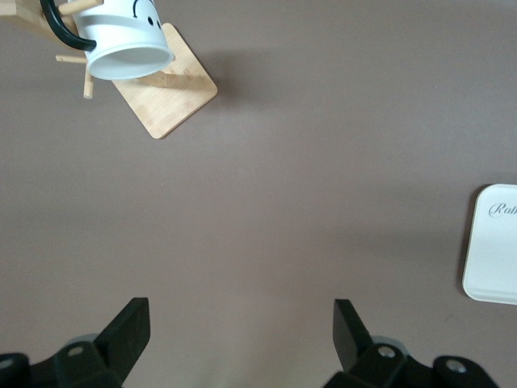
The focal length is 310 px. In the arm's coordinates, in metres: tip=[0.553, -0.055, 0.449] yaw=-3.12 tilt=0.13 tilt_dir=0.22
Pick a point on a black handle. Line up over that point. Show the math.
Black handle: pixel (65, 35)
Where the gripper would land: (284, 202)
Error right in the image ≈ -0.190 m
Error up in the image ≈ 0.203 m
Image right, in the arm's axes = (cos(yaw), sin(yaw)) = (cos(-3.12), sin(-3.12)) = (-1.000, -0.022)
Image up, in the arm's axes = (-sin(yaw), cos(yaw)) = (0.022, -1.000)
Move = error right × image right + error up × image up = -0.190 × (-1.000, -0.022) + 0.203 × (0.022, -1.000) = (0.194, -0.199) m
New position = tip + move = (0.553, -0.055) + (0.194, -0.199) = (0.747, -0.254) m
Distance to move = √(0.194² + (-0.199)²) = 0.278 m
Lined up before moving (within 0.02 m)? 0.278 ≥ 0.02, so no
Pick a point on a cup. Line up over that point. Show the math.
Cup: pixel (121, 38)
Where the gripper would land: (284, 202)
Error right in the image ≈ -0.147 m
Error up in the image ≈ 0.207 m
Image right, in the arm's axes = (cos(yaw), sin(yaw)) = (cos(-3.12), sin(-3.12)) = (-1.000, -0.022)
Image up, in the arm's axes = (-sin(yaw), cos(yaw)) = (0.022, -1.000)
Move = error right × image right + error up × image up = -0.147 × (-1.000, -0.022) + 0.207 × (0.022, -1.000) = (0.152, -0.204) m
New position = tip + move = (0.553, -0.055) + (0.152, -0.204) = (0.705, -0.259) m
Distance to move = √(0.152² + (-0.204)²) = 0.254 m
Lined up before moving (within 0.02 m)? 0.254 ≥ 0.02, so no
